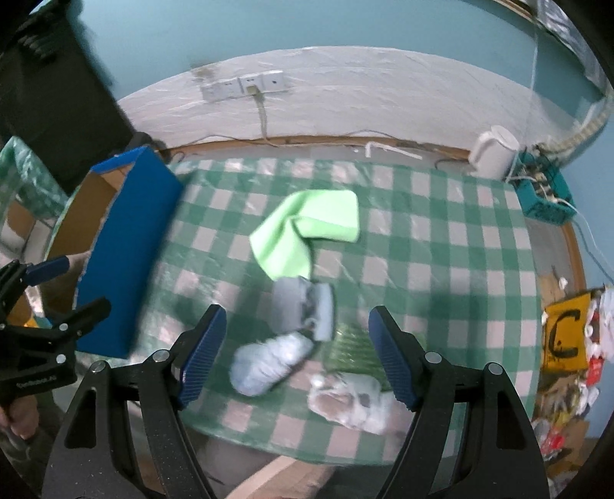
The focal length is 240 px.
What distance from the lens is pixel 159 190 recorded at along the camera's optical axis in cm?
32.0

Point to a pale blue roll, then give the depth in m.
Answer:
[268,363], 0.211 m

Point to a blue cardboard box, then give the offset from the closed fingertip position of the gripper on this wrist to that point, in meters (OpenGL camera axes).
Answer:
[127,245], offset (-0.235, 0.040, -0.138)

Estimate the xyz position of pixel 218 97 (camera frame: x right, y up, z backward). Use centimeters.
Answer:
(-30.2, 58.5, -74.7)

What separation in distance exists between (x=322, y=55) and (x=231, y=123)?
47.6 centimetres

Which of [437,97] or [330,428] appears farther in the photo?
[437,97]

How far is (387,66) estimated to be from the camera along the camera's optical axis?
1.774 feet

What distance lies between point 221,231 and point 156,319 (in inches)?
6.22

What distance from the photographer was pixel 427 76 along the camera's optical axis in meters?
0.53

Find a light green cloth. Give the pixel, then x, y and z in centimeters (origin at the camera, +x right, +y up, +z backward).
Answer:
(307, 227), at (1.3, 2.7, -29.2)

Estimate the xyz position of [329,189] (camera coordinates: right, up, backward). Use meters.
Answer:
(0.047, 0.086, -0.332)

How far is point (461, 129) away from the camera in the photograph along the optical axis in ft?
2.15

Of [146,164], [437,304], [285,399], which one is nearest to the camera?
[285,399]

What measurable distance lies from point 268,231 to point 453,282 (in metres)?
0.25

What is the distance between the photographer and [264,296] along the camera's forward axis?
0.950 feet

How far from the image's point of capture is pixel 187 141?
980mm

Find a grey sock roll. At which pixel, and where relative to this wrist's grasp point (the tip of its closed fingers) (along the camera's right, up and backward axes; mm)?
(291,303), offset (-7, -20, -113)

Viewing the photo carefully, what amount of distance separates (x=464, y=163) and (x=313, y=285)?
928 millimetres

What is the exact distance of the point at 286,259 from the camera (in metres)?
0.29

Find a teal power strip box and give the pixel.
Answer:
(544, 195)

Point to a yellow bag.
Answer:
[564,334]

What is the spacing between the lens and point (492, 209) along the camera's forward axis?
27.3 cm

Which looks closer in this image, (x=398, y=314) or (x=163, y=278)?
(x=398, y=314)
